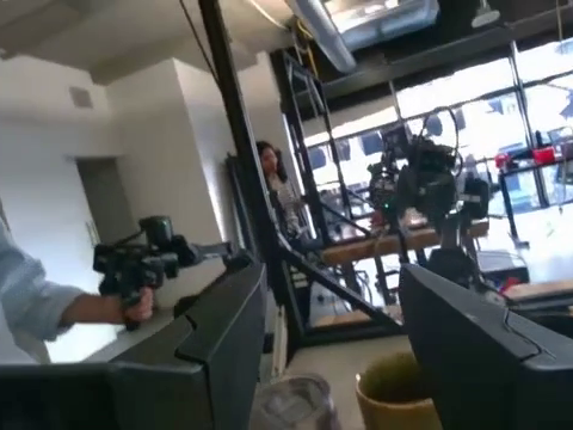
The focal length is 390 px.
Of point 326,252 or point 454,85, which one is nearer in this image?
point 326,252

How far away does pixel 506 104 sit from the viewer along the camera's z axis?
15.057 ft

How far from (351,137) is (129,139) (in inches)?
111.28

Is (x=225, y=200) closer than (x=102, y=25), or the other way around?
(x=102, y=25)

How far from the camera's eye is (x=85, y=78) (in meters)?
4.725

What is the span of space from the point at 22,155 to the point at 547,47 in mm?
5826

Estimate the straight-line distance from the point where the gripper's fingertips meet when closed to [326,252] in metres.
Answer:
1.870

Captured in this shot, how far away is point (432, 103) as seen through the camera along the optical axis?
4.935 metres

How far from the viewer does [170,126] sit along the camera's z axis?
4.743m

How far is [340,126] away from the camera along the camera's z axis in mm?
5337

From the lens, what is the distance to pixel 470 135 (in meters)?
4.776

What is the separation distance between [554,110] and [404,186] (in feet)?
16.224

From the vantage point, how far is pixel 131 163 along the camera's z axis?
16.172 ft

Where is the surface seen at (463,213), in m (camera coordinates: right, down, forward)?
(0.286, -0.003, 0.613)

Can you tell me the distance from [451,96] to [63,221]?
15.586ft

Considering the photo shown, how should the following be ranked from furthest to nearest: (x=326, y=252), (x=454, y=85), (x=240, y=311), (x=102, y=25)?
(x=454, y=85) > (x=102, y=25) > (x=326, y=252) > (x=240, y=311)

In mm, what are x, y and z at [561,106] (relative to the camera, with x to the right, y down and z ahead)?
(3220, -1264, 4354)

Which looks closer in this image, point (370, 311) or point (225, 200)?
point (370, 311)

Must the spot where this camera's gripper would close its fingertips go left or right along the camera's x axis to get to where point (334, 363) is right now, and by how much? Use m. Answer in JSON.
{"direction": "right", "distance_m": 0.079}

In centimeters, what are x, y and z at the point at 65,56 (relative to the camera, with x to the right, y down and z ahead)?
(-234.5, -168.0, 421.8)

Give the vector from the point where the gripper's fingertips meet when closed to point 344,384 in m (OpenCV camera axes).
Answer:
(0.085, 0.274, 0.560)

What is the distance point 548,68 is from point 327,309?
4.942 metres

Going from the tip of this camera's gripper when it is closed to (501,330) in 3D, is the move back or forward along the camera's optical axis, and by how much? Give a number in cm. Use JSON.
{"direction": "back", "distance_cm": 4.2}

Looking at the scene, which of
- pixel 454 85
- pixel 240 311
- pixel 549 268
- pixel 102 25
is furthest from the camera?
pixel 454 85

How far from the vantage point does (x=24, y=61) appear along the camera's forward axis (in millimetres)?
4108

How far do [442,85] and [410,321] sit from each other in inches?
213.69

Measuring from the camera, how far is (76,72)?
182.77 inches
